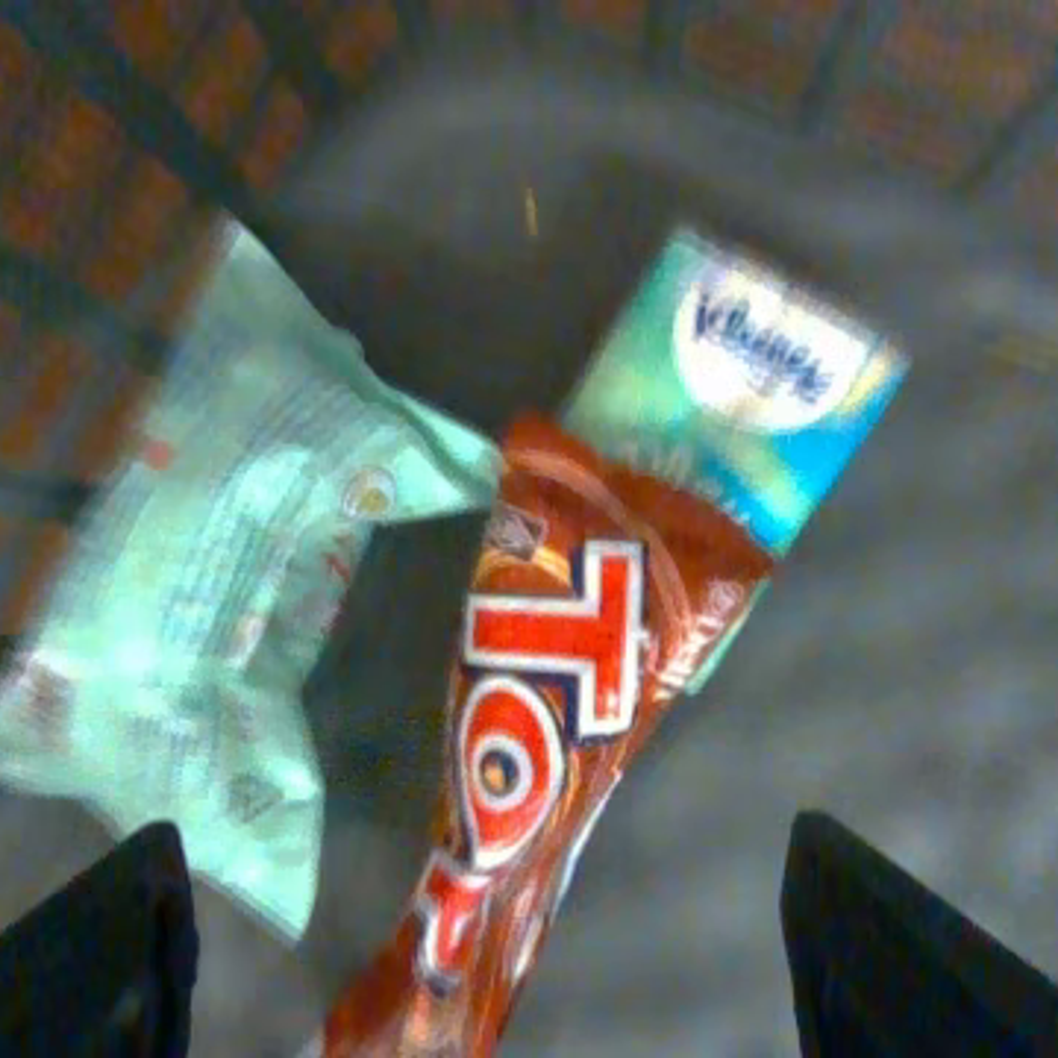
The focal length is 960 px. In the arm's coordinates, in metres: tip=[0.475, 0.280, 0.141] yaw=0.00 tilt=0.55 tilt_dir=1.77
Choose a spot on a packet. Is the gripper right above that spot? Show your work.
Packet: pixel (142, 718)
Spot straight below the gripper: (537, 760)
Offset right in the image ~ -0.073 m
Offset up in the image ~ 0.006 m
Image right, in the arm's axes = (cos(yaw), sin(yaw)) = (cos(0.00), sin(0.00)) = (1.000, 0.000)
Image up, in the arm's axes = (-sin(yaw), cos(yaw)) = (0.000, 1.000)
Move = offset right * image right + offset up * image up = -0.073 * (1.000, 0.000) + 0.006 * (0.000, 1.000) = (-0.073, 0.006) m
New position = tip + move = (0.475, 0.280) + (-0.073, 0.006) = (0.402, 0.286) m
Distance to move = sqrt((-0.073)**2 + 0.006**2) = 0.073 m
Lined up (within 0.02 m)? 0.073 >= 0.02, so no
